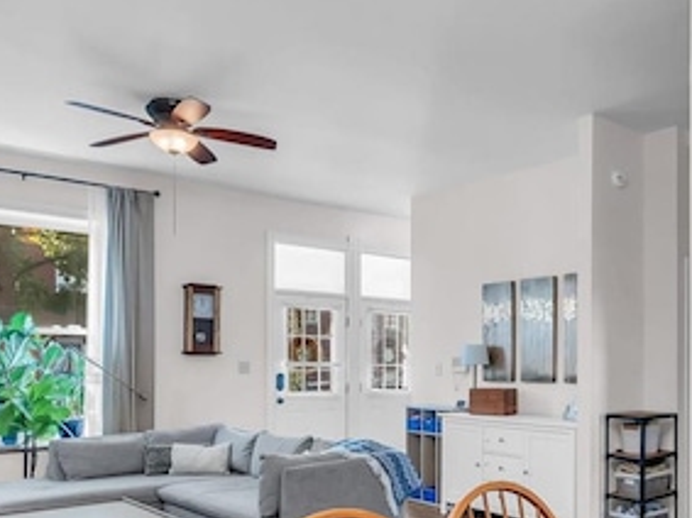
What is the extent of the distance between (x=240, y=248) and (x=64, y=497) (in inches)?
112

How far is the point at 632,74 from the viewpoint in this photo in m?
3.77

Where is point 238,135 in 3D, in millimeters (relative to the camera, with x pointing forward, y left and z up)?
(4296, 538, 654)

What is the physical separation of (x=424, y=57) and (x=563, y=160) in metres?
1.99

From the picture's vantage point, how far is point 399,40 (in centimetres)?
367

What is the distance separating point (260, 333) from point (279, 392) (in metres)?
0.58

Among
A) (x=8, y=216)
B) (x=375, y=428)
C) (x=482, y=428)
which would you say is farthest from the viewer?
(x=375, y=428)

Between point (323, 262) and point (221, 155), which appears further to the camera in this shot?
point (323, 262)

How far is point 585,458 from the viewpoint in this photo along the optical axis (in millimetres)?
4132

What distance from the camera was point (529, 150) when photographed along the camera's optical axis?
5.24 metres

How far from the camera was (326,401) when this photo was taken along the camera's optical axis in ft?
23.6

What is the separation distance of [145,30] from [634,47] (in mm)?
2340

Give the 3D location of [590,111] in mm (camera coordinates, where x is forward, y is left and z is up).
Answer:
(4350, -1520, 920)

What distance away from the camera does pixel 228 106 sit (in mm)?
4847

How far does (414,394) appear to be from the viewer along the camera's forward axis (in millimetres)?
6654

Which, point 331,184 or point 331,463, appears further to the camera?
point 331,184

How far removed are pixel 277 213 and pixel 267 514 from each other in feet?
12.6

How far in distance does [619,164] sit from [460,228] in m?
1.97

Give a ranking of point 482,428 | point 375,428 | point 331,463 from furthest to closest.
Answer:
1. point 375,428
2. point 482,428
3. point 331,463

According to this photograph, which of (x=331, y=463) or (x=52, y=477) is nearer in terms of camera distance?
(x=331, y=463)

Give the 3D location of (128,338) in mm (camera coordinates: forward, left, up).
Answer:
(6271, 1670, -676)

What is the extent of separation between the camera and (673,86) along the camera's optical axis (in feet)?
12.7

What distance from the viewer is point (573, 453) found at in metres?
4.40
